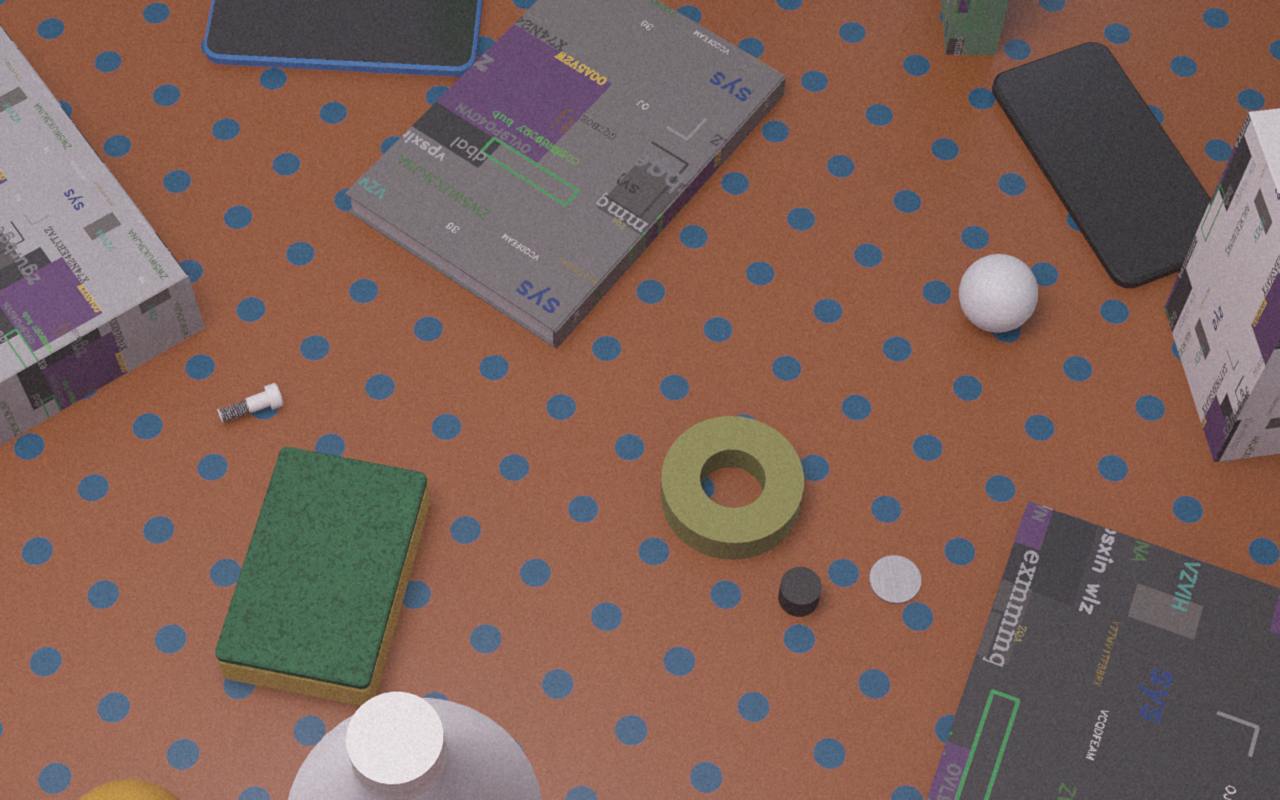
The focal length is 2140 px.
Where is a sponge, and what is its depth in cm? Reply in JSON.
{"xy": [324, 576], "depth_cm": 99.7}
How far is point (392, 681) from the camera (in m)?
1.003
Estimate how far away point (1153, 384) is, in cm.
108.8
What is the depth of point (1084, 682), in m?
0.997
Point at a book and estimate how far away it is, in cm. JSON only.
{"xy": [565, 154], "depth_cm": 113.1}
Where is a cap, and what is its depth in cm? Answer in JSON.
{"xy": [799, 591], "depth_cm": 101.2}
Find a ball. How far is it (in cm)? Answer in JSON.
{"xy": [998, 293], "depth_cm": 107.1}
